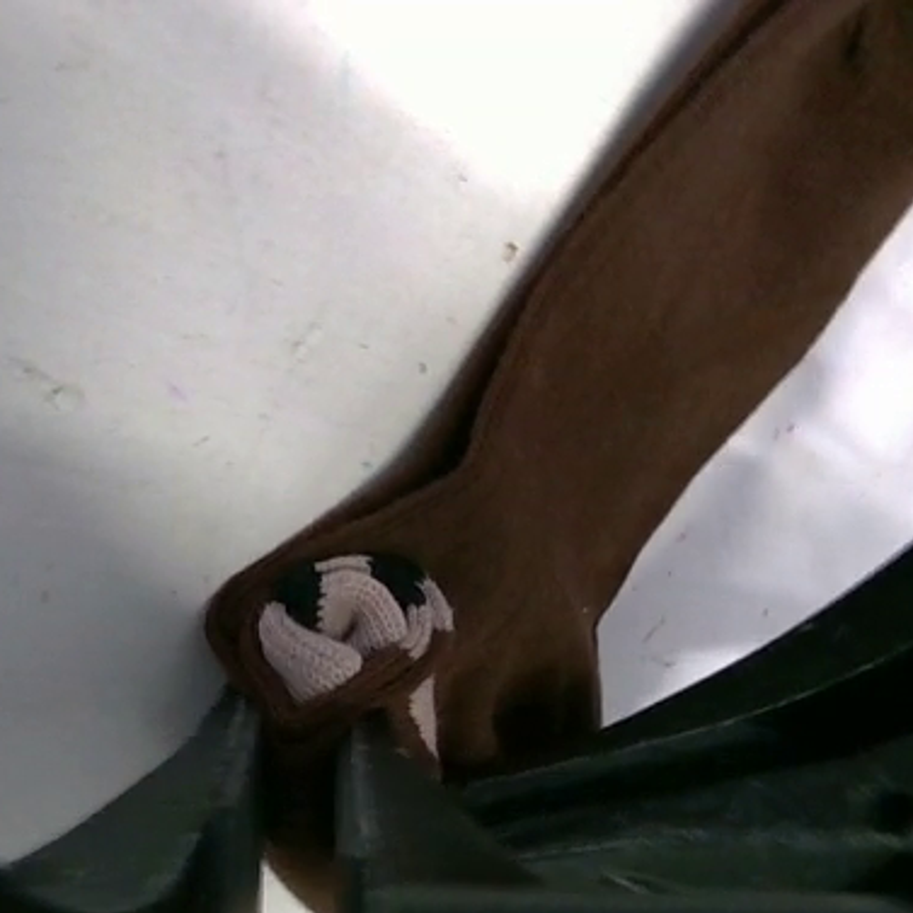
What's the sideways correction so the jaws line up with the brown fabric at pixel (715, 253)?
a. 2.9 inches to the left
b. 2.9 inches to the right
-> b
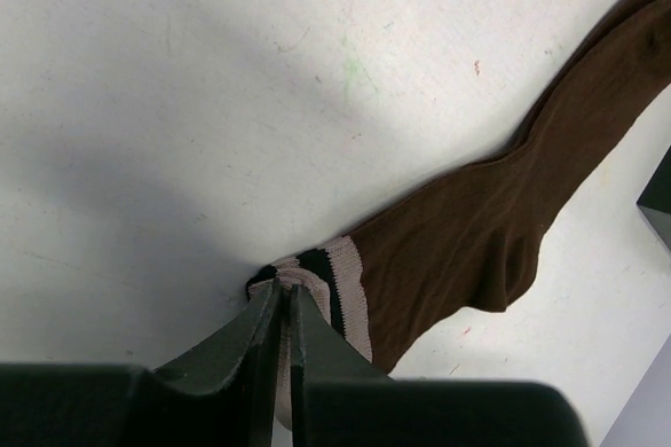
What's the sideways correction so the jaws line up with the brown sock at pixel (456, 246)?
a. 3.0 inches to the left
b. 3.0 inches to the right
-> b
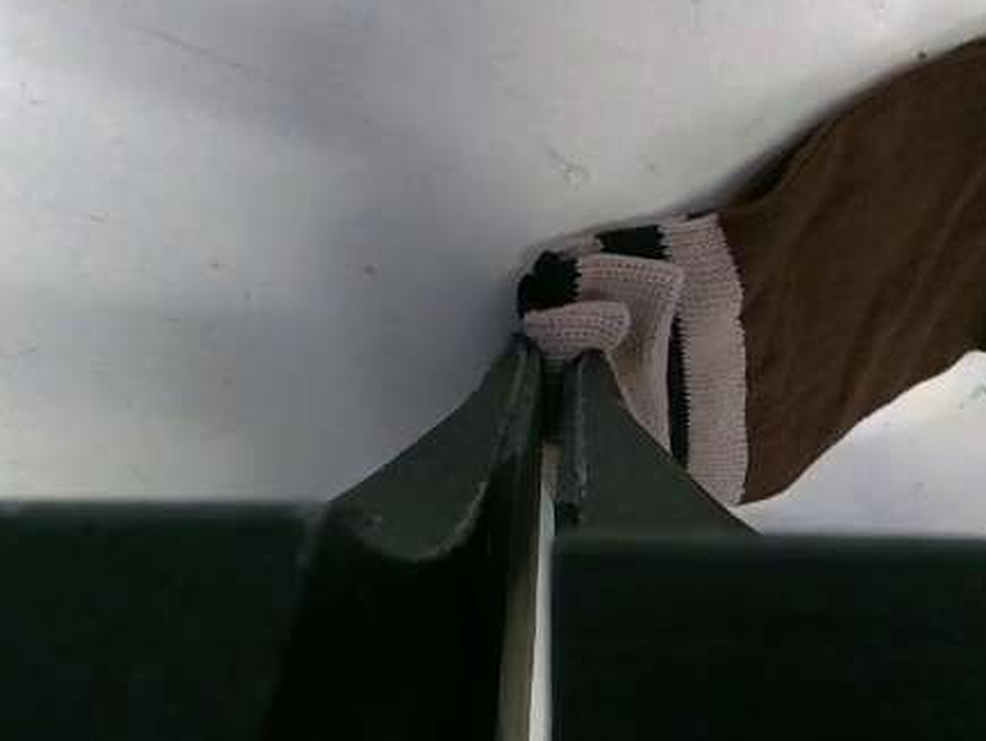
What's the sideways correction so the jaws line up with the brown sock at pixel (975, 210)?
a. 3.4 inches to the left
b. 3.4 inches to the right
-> b
